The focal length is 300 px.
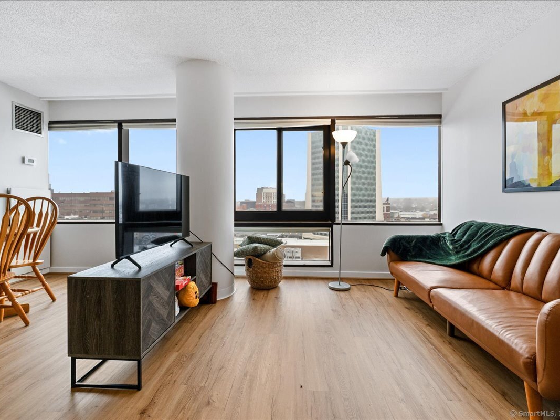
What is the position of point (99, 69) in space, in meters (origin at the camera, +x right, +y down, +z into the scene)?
(-1.93, -1.51, 3.28)

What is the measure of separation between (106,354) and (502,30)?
12.0 ft

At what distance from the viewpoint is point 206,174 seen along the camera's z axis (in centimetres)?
304

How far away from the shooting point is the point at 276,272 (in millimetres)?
3491

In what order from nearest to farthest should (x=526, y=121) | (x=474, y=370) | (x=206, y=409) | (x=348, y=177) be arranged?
1. (x=206, y=409)
2. (x=474, y=370)
3. (x=526, y=121)
4. (x=348, y=177)

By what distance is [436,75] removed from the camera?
3.38 m

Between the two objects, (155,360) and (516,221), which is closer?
(155,360)

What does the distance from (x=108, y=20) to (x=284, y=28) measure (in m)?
1.39

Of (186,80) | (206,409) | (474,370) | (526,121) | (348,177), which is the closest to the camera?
(206,409)

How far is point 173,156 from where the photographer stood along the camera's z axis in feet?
14.0

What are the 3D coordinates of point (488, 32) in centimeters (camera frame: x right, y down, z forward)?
(175, -148, 252)

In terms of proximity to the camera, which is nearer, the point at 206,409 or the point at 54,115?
the point at 206,409

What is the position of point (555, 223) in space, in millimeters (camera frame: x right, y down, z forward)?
(2003, 97, 2179)

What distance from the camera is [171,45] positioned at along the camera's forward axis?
2.77m

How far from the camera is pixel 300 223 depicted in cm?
402

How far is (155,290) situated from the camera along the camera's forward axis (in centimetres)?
182

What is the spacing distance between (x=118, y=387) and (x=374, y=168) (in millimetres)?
3573

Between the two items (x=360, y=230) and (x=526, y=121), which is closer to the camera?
(x=526, y=121)

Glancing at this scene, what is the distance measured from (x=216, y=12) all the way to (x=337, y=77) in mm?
1603

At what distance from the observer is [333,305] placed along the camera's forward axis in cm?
292

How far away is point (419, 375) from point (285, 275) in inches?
95.0

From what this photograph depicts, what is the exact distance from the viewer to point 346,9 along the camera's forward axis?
2.22 meters

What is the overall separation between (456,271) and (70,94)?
197 inches
